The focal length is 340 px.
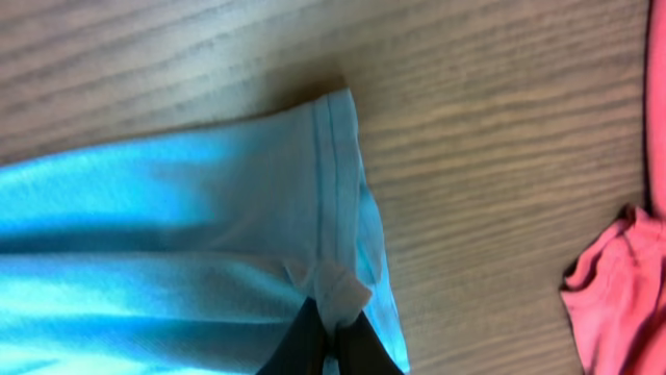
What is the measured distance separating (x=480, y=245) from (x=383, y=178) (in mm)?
74

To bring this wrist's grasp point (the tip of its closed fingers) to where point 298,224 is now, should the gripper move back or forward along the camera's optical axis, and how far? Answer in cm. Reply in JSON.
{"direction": "forward", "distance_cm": 6.3}

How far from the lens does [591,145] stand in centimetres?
17.7

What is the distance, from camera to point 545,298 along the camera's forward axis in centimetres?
21.6

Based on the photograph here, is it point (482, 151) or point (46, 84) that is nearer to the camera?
point (46, 84)

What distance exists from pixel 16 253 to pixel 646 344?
14.87 inches

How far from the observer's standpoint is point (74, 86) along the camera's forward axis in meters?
0.139

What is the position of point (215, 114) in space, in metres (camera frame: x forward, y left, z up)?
(0.149, 0.050, 0.032)

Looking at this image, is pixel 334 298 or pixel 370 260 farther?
pixel 370 260

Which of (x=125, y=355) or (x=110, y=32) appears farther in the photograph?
(x=125, y=355)

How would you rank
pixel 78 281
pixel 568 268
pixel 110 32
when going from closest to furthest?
pixel 110 32 → pixel 78 281 → pixel 568 268

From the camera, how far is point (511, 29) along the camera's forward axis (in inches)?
5.90

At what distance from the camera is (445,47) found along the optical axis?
0.491ft

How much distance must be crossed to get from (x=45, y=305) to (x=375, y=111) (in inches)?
7.20

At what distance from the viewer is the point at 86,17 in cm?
13.0

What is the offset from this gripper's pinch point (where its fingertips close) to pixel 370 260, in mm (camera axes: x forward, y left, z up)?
(82, -22, -4)

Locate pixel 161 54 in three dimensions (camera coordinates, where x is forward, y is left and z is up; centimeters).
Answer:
(13.8, 6.9, 5.4)

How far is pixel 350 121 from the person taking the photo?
0.490 feet

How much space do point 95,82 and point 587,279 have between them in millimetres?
284

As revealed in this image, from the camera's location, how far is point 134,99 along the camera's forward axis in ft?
0.469

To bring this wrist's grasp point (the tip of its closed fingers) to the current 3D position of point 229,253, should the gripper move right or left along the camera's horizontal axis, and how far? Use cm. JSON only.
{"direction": "left", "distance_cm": 4.8}

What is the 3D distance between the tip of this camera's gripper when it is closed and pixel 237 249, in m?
0.081

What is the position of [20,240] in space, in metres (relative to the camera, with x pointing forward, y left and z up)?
(0.157, 0.146, -0.025)

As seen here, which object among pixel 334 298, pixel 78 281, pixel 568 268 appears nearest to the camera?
pixel 334 298

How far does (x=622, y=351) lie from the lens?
23.7cm

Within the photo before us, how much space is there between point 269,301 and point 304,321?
0.098 meters

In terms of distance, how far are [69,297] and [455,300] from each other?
20.9 centimetres
